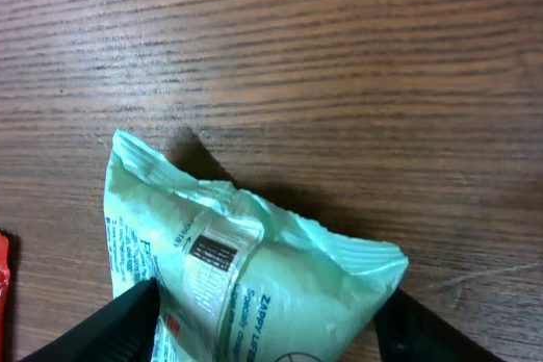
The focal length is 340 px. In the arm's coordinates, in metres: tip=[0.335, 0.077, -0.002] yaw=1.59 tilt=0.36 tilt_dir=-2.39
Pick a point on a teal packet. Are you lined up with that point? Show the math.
Teal packet: at (276, 287)
Going straight down, the gripper lands at: (266, 297)
Error right in the image: about 0.007 m
Error up in the image: about 0.013 m
Image right, in the arm's axes = (cos(yaw), sin(yaw)) = (cos(1.59), sin(1.59)) = (-0.019, 1.000)
Image up, in the arm's axes = (-sin(yaw), cos(yaw)) = (-1.000, -0.019)
Move = error right * image right + error up * image up = 0.007 * (-0.019, 1.000) + 0.013 * (-1.000, -0.019) = (-0.013, 0.007) m
Target = tip + move = (0.335, 0.077) + (-0.013, 0.007) = (0.322, 0.084) m
Length of the move = sqrt((-0.013)^2 + 0.007^2) = 0.015 m
Lined up (within 0.02 m)? 0.015 < 0.02, so yes
